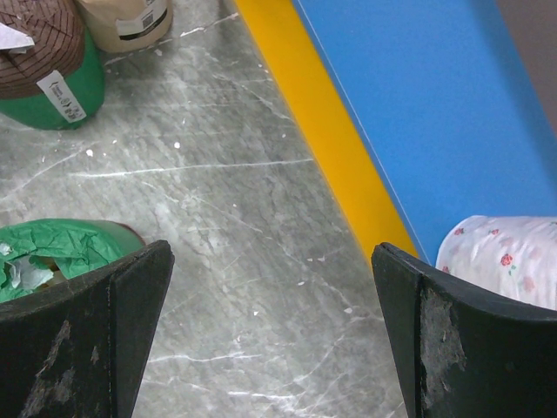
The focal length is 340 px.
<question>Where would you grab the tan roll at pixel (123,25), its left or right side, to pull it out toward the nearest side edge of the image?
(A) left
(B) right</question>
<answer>A</answer>
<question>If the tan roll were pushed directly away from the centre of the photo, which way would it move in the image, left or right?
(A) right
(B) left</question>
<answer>B</answer>
